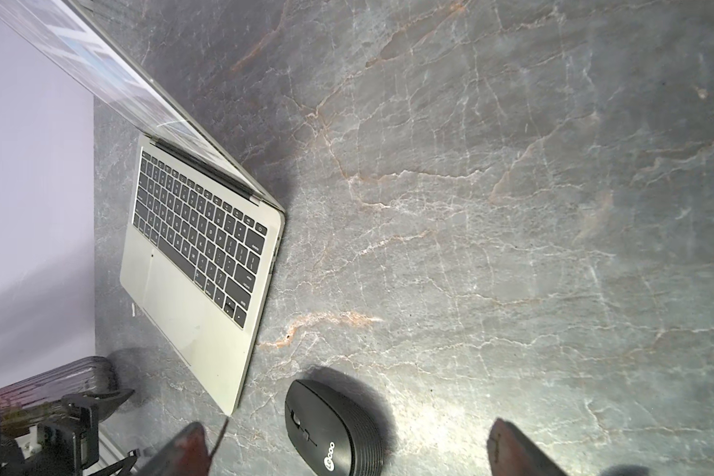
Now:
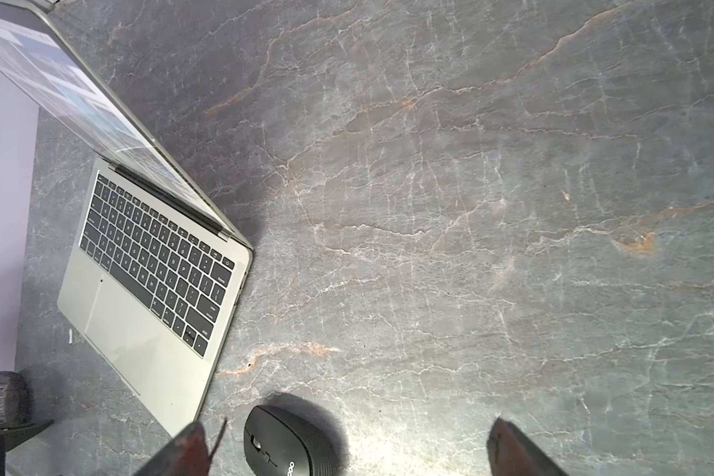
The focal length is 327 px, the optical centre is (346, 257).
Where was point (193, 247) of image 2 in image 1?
[227, 215]
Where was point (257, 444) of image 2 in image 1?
[297, 420]
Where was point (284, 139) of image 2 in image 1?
[312, 83]
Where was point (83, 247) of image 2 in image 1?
[136, 224]
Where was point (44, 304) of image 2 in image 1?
[111, 280]
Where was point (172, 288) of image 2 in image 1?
[211, 258]
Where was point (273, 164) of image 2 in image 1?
[301, 113]
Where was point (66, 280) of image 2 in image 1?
[125, 257]
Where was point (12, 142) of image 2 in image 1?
[75, 132]
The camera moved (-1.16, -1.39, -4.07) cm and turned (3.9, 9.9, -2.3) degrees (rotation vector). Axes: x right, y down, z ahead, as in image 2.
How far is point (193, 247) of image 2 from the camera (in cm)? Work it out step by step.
In image 1: (227, 215)
Lens distortion: small
Without the rotation = (227, 215) rotated by (-3.9, -9.9, 2.3) degrees = (161, 229)
Parallax in x = 161 − 193 = -32 px
Pixels from centre = 161 − 346 = -185 px
Depth = (focal length × move right − pixels from centre × move ahead) / parallax = (327 × (-1.16) − (-185) × (-4.07)) / (-32) = (-379.32 − 752.95) / (-32) = -1132.27 / (-32) = 35.4 cm
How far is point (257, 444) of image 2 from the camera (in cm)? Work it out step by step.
In image 1: (297, 420)
Lens distortion: small, but non-square pixels can throw off triangulation
Depth by eye ≈ 28.9 cm
